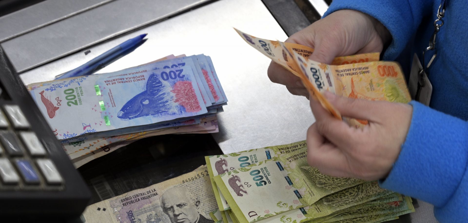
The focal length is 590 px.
Input: To pick up the blue ballpoint pen at (104, 58), how wide is it across?
Output: 0.4 inches
Input: Compute the real length of the stack of banknotes at (131, 105).
A. 25.4 inches B. 6.1 inches C. 12.4 inches
Output: B. 6.1 inches
Input: open gripper how much for the stack of banknotes at (131, 105)?
A. 2.4 inches B. 1.2 inches
Output: A. 2.4 inches
